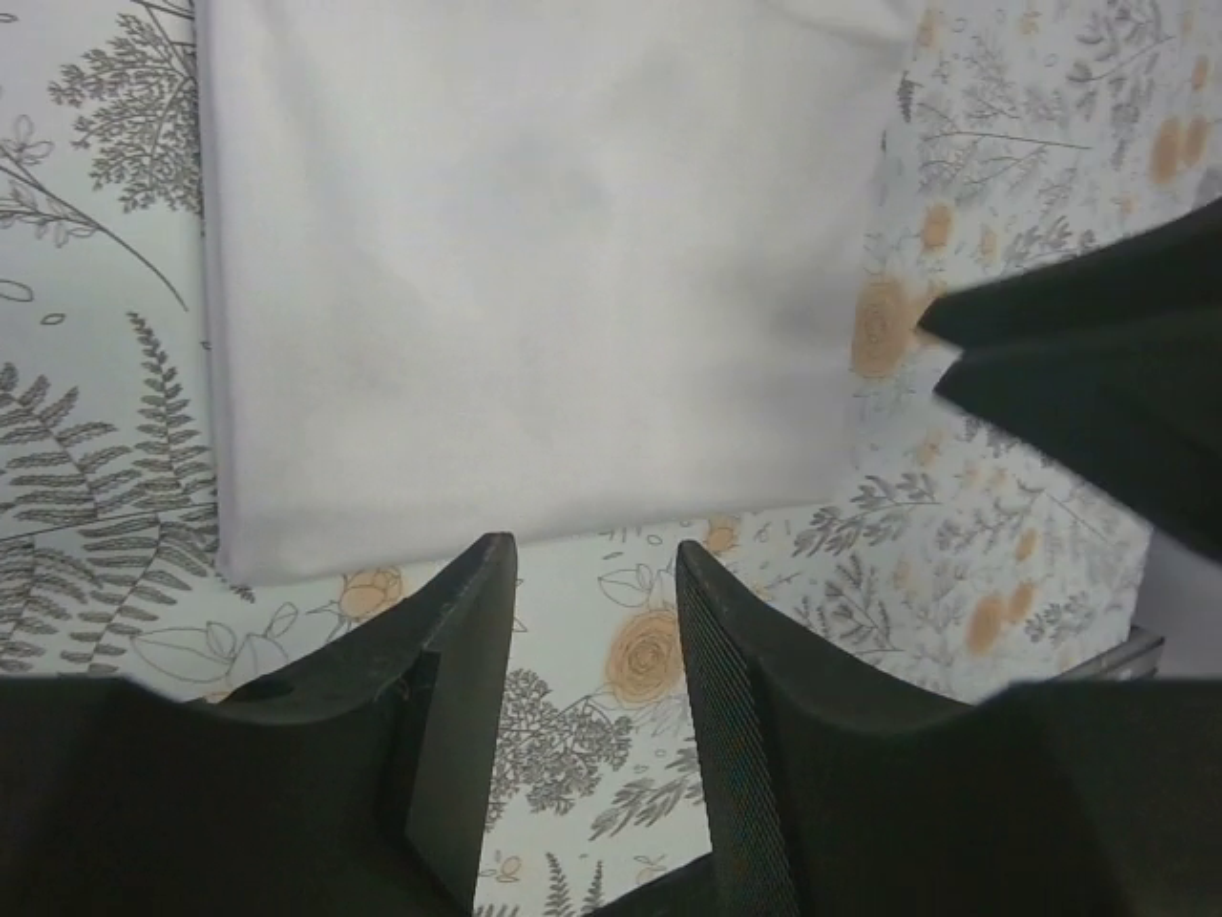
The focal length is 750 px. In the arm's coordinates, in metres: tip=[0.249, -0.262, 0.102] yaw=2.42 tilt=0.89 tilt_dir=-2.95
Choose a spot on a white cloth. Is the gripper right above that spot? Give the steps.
White cloth: pixel (537, 243)
Where the gripper would land: (412, 475)
Gap right in the image: about 0.042 m
Gap up in the image: about 0.066 m
Image right, in the arm's axes = (cos(yaw), sin(yaw)) = (cos(2.42), sin(2.42)) = (-0.751, 0.661)
Image up, in the arm's axes = (-sin(yaw), cos(yaw)) = (-0.661, -0.751)
Move = gap right * image right + gap up * image up = 0.042 * (-0.751, 0.661) + 0.066 * (-0.661, -0.751) = (-0.075, -0.022) m
Goal = tip + move = (0.249, -0.262) + (-0.075, -0.022) = (0.174, -0.284) m
Distance to move = sqrt((-0.075)^2 + (-0.022)^2) = 0.078 m
Lined up (within 0.02 m)? 0.078 >= 0.02, so no
